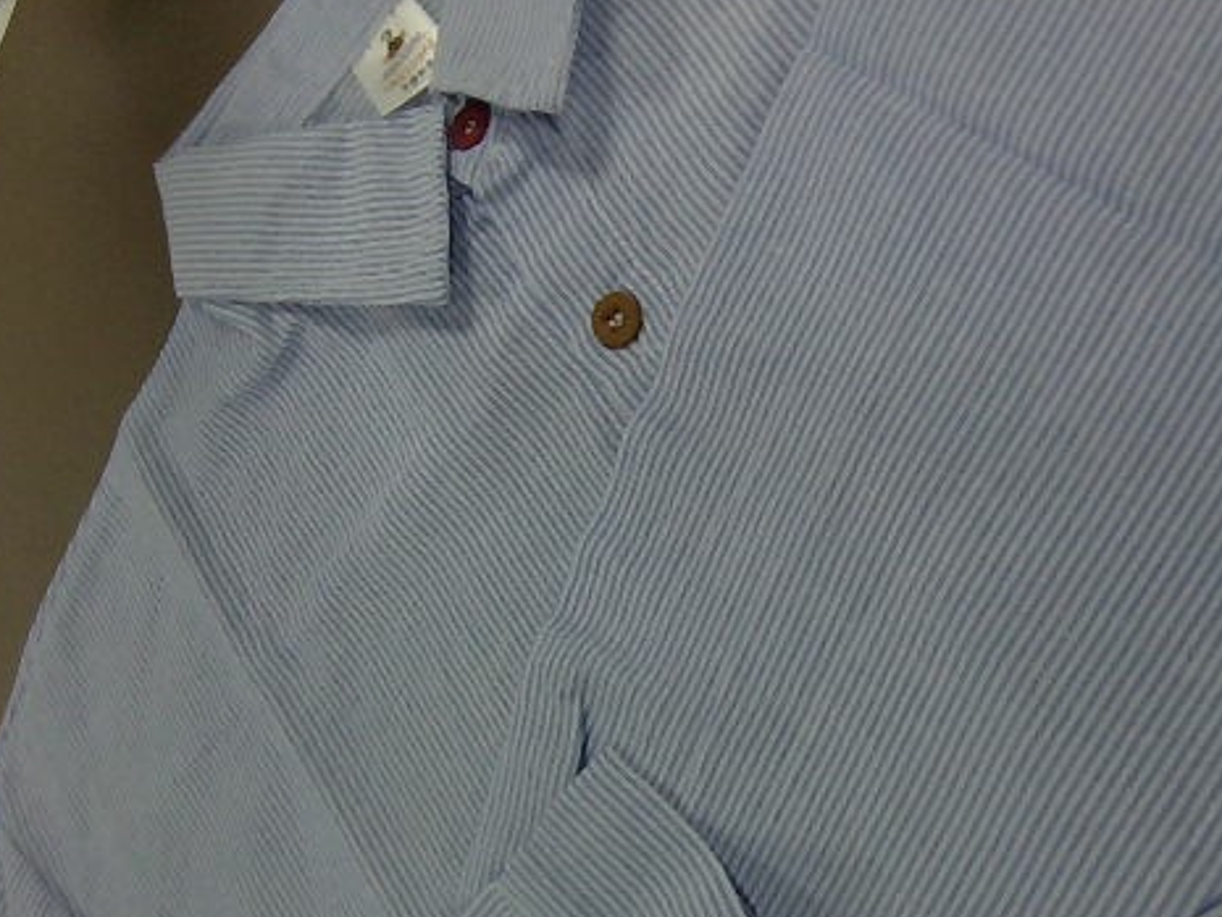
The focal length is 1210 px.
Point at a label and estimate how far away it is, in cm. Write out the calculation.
Location: (395, 67)
Edges: (367, 91), (435, 22)
Apparent size = √((435 - 367)² + (91 - 22)²) = 97 px
Physical size ≈ 2.6 cm
Distance from the camera = focal length · physical size / apparent size = 1210 · 2.6 / 97 = 32.4 cm
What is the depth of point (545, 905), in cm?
28.3
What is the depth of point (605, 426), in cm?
28.7
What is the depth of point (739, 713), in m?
0.261
